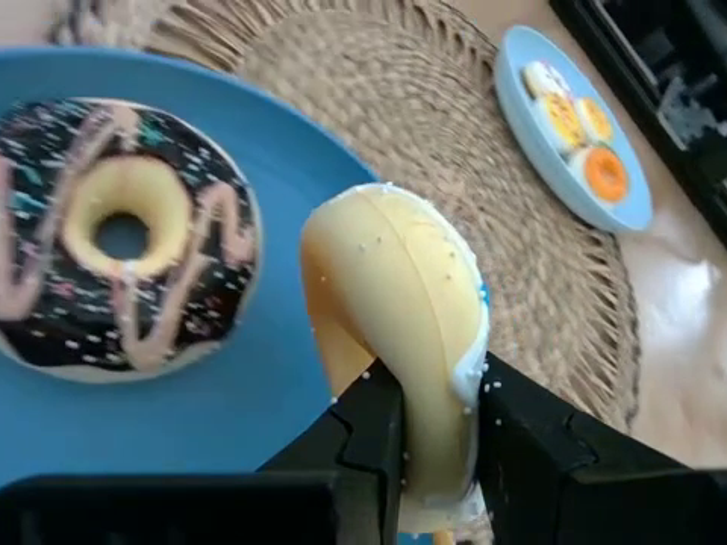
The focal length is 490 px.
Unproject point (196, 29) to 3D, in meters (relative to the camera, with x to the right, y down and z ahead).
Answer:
(-0.075, -0.109, 0.223)

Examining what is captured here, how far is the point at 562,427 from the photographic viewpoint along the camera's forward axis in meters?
0.07

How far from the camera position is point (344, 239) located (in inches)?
3.79

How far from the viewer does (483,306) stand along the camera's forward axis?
91mm

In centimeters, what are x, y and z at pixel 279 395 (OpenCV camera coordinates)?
(-2.8, 4.2, 16.7)

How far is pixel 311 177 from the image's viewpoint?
0.19 meters

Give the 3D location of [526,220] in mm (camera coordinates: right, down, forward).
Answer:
(105, -34, 312)

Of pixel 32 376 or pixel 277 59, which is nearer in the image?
pixel 32 376

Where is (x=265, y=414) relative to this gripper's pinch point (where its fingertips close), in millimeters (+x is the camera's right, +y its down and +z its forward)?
(-47, 27, 54)

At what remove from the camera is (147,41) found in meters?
0.20

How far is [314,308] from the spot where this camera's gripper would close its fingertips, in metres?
0.03

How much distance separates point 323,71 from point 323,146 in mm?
96

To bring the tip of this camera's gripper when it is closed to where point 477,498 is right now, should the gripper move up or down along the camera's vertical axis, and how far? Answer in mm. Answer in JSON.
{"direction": "down", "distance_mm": 24}

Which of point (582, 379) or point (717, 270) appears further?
point (717, 270)

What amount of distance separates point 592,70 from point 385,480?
57.3cm

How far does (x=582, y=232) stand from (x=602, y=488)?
33.6 cm

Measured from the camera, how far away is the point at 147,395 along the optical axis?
0.15 meters

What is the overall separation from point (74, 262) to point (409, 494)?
0.10 metres

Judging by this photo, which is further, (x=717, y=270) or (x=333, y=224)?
(x=717, y=270)

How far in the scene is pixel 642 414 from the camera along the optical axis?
0.31 meters

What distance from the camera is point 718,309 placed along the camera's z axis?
0.45 meters

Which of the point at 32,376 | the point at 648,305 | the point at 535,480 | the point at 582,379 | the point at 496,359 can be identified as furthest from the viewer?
the point at 648,305

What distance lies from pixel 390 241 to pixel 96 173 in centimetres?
9.0

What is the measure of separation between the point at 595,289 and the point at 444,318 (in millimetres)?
284

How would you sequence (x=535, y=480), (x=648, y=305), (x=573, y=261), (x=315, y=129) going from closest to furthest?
(x=535, y=480) < (x=315, y=129) < (x=573, y=261) < (x=648, y=305)

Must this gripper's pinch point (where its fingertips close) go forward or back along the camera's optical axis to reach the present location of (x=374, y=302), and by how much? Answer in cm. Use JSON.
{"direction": "back", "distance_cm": 1.9}

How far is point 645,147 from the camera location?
51.8 centimetres
